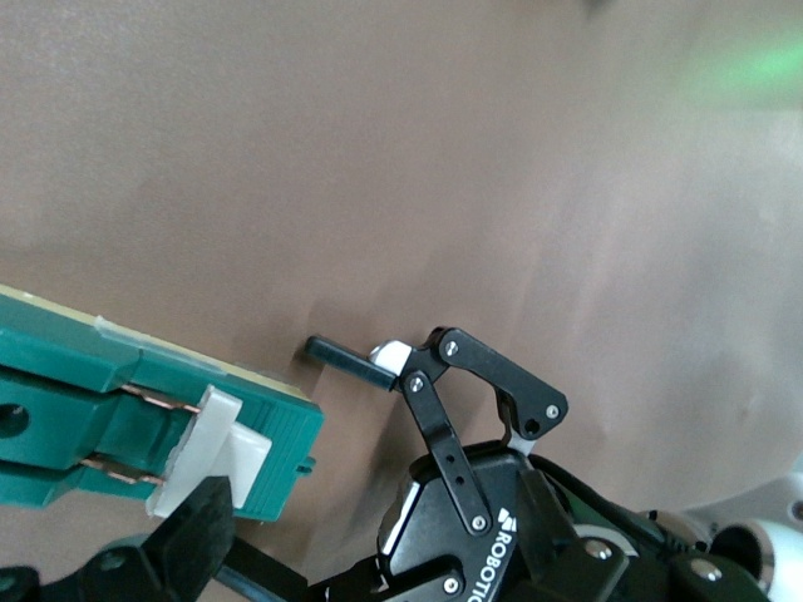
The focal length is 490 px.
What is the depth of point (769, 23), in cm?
34.5
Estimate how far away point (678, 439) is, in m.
0.374
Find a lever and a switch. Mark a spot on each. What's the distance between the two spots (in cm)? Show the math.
Lever: pixel (207, 458), depth ≈ 14.7 cm
Switch: pixel (127, 408), depth ≈ 13.7 cm
Offset across the image ≈ 2.6 cm
Depth offset = 14.7 − 13.7 = 1.0 cm
Distance = √(offset across the image² + depth offset²) = √(2.6² + 1.0²) = 2.8 cm
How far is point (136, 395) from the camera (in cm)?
13.8
